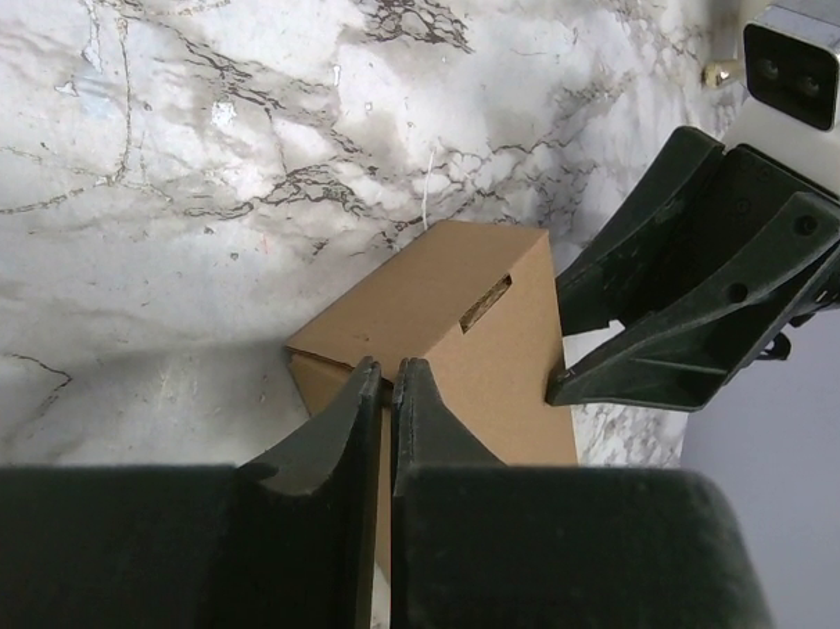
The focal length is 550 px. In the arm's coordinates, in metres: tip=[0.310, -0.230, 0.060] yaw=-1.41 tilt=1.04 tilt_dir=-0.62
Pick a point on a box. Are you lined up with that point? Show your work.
Box: at (462, 302)
Going straight down, the gripper lands at: (320, 350)
Gap right in the picture ≈ 0.033 m
Gap up in the picture ≈ 0.013 m
Picture right, in the arm's axes = (cos(yaw), sin(yaw)) = (cos(-1.41), sin(-1.41)) = (0.160, -0.987)
Picture up, in the arm's axes = (-sin(yaw), cos(yaw)) = (0.987, 0.160)
Move = gap right × picture right + gap up × picture up = 0.033 × (0.160, -0.987) + 0.013 × (0.987, 0.160) = (0.018, -0.030) m
Goal = tip + move = (0.310, -0.230) + (0.018, -0.030) = (0.328, -0.260) m
Length of the move = √(0.018² + (-0.030)²) = 0.035 m
Lined up (within 0.02 m)? 0.035 ≥ 0.02, so no
